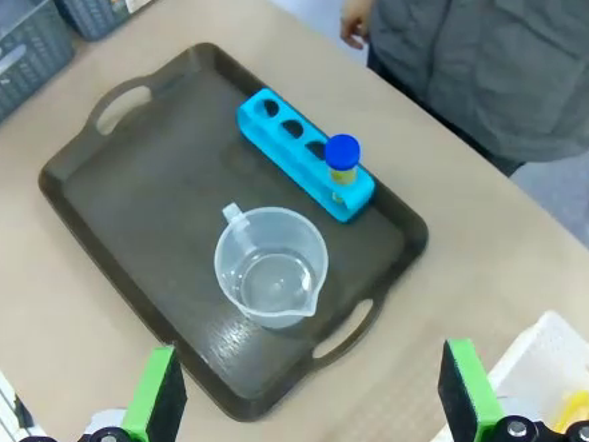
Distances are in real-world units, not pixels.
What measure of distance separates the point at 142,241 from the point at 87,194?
0.323ft

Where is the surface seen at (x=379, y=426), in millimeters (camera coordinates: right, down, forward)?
(87, 211, 461)

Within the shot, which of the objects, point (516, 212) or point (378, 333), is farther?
point (516, 212)

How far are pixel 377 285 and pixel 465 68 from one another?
30.7 centimetres

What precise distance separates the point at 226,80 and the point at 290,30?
0.405 ft

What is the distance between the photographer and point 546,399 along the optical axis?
457 millimetres

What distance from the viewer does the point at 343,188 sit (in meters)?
0.486

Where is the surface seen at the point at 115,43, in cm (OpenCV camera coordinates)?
(-26.1, -25.7, 64.1)

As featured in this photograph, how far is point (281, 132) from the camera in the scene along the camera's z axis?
20.12 inches

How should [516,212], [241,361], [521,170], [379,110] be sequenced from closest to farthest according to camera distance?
[241,361], [516,212], [379,110], [521,170]

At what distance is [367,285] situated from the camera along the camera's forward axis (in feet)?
1.670

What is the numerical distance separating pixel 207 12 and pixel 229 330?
0.452 metres

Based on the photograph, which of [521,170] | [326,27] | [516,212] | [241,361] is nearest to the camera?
[241,361]

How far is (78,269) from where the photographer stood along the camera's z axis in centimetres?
52.4

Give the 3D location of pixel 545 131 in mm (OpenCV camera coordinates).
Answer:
(339, -121, 588)

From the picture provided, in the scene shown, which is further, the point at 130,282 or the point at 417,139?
the point at 417,139

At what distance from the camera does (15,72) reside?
55.7cm

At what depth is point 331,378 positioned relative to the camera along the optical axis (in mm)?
480

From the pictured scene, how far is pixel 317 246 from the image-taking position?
1.380 ft

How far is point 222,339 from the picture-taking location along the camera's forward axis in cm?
49.1

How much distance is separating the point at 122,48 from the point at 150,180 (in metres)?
0.228

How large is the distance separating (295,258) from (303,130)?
0.136 meters

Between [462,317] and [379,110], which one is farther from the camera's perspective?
[379,110]
